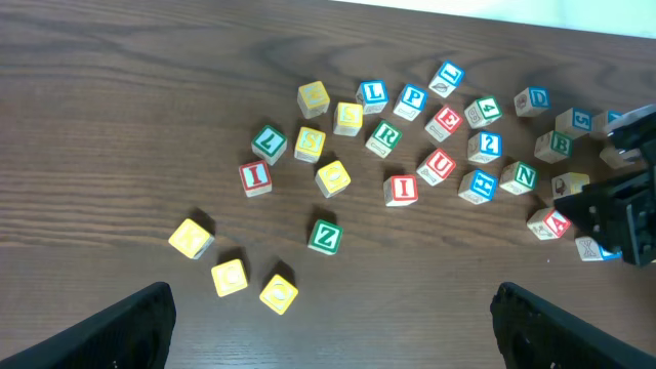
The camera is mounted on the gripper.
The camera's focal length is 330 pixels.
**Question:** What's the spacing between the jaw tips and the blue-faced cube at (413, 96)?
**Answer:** Roughly 37.5 centimeters.

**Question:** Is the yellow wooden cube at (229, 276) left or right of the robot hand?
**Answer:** Left.

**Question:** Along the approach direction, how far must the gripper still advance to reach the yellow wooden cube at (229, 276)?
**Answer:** Roughly 19.0 centimeters.

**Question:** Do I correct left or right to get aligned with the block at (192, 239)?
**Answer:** Left.

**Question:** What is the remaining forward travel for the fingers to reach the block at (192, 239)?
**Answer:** Roughly 20.8 centimeters.

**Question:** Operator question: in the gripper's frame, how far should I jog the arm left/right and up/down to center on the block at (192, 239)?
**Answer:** Left by 14.1 centimeters, then down by 12.7 centimeters.

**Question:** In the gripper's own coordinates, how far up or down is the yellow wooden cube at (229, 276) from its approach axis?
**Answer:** Down by 15.9 centimeters.

